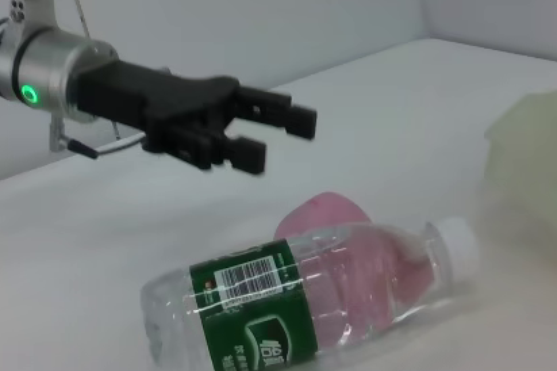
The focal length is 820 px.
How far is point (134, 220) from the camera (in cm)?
67.7
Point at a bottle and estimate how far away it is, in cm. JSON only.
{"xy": [253, 313], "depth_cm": 40.0}
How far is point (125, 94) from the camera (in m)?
0.502
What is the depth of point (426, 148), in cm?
67.5
